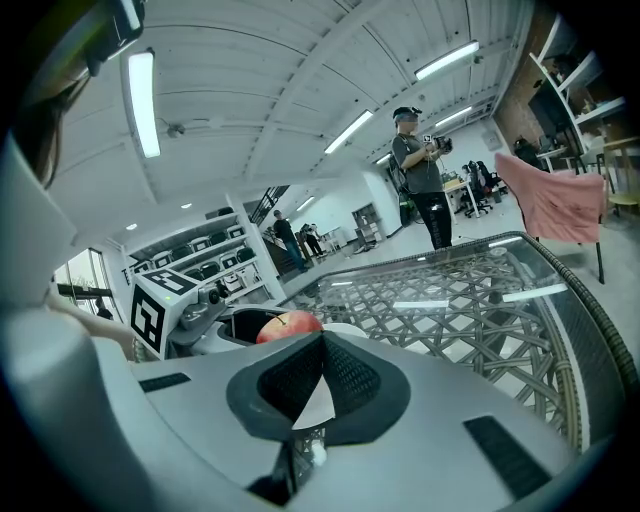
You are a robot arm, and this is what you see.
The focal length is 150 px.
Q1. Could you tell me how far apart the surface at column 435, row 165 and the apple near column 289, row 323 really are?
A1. 1.69m.

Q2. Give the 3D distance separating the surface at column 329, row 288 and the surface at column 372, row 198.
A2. 4.57m.

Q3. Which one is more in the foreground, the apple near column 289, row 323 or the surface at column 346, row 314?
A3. The apple near column 289, row 323.

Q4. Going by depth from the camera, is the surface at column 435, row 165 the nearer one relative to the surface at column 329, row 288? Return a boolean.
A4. False

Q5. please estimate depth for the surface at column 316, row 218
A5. 5.20m.

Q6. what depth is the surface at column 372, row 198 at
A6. 4.35m.

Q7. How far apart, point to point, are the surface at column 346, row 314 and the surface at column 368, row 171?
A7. 5.46m.

